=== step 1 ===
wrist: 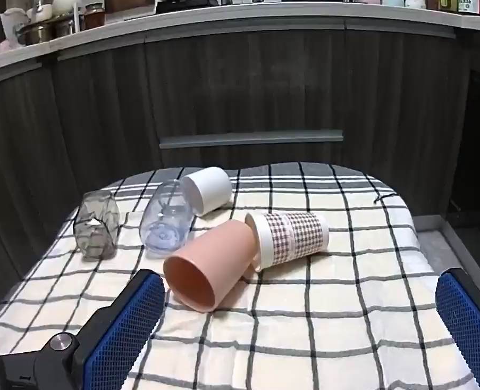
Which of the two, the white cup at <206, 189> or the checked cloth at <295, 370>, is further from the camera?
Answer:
the white cup
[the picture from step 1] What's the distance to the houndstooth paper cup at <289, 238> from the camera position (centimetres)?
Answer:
37.7 cm
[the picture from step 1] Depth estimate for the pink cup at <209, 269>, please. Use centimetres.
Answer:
32.4 cm
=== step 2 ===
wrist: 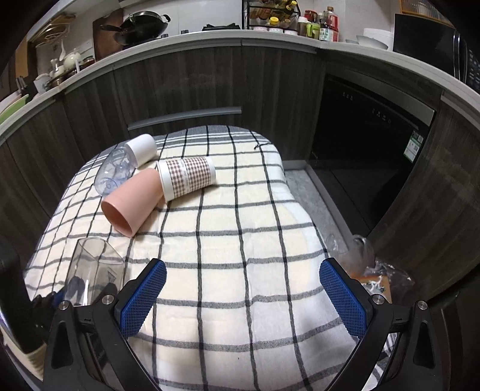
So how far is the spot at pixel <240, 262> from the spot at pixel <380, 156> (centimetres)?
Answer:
58.7 cm
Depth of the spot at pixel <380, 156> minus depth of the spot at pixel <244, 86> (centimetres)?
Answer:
-23.5 cm
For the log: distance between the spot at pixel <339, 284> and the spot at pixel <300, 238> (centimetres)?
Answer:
17.7 cm
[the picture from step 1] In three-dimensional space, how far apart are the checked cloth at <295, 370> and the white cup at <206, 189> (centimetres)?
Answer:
30.0 cm
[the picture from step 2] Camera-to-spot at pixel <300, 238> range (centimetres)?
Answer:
25.5 cm
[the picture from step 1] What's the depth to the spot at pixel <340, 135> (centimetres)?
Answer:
96.2 cm
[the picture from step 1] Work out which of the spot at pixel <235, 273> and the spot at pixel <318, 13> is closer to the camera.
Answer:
the spot at pixel <235, 273>
